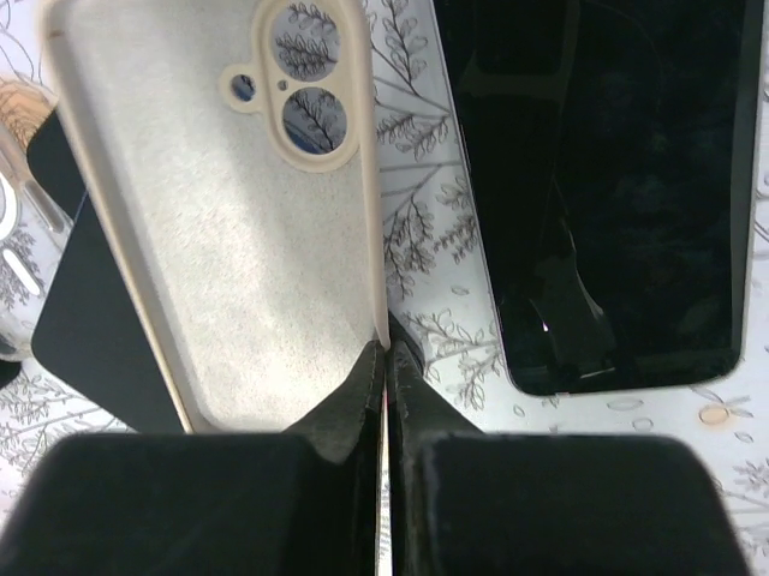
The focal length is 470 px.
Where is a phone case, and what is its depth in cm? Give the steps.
Location: (238, 215)
Endpoints: (100, 219), (378, 201)
Apparent span = sqrt((378 - 100)^2 + (219 - 201)^2) = 279 px
True span ≈ 8.7 cm
Distance = focal length * true span / apparent span = 470 * 8.7 / 279 = 14.7 cm
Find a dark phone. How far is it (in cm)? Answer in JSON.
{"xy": [607, 111], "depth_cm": 11.7}
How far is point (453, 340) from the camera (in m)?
0.17
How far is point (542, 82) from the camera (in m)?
0.12
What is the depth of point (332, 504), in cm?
4.6
